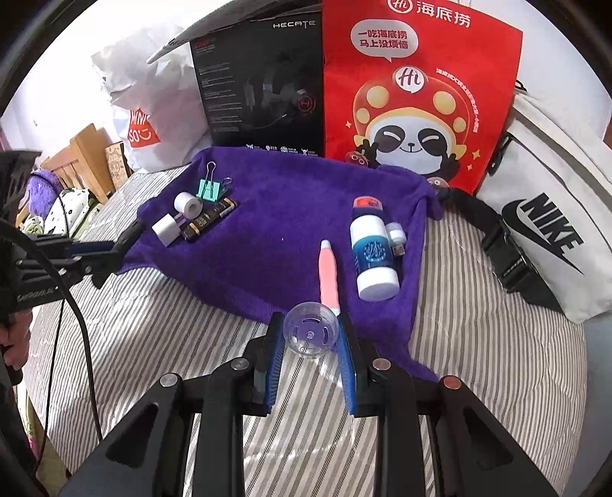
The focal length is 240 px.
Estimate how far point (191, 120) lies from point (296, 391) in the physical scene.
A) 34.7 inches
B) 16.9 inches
B
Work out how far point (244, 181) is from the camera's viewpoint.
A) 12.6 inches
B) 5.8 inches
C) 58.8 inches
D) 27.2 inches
A
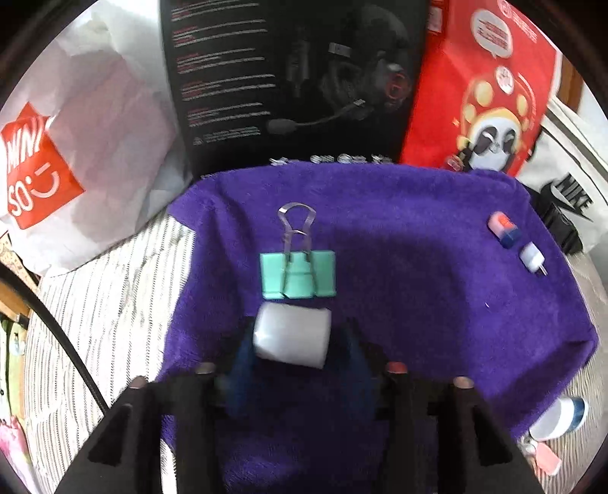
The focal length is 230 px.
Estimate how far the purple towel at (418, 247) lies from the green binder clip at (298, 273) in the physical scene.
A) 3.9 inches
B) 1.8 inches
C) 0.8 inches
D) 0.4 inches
A
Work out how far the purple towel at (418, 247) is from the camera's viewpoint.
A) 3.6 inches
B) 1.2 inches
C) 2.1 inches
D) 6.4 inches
D
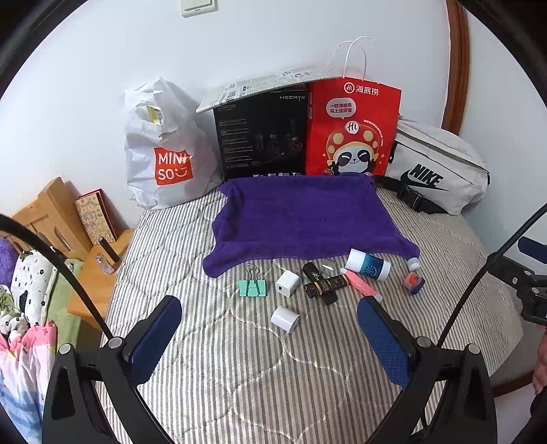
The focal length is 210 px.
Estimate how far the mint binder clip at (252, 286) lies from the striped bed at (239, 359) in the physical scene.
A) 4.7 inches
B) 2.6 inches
A
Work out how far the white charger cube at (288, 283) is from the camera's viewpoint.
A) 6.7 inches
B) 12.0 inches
B
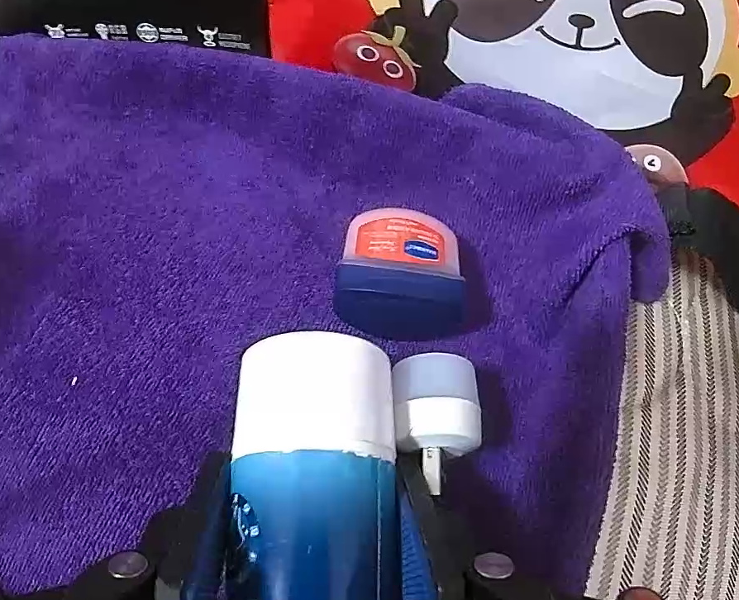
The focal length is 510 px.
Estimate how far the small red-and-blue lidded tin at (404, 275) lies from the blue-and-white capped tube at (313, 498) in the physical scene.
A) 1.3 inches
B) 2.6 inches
B
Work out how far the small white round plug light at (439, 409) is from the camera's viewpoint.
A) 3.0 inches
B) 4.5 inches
B
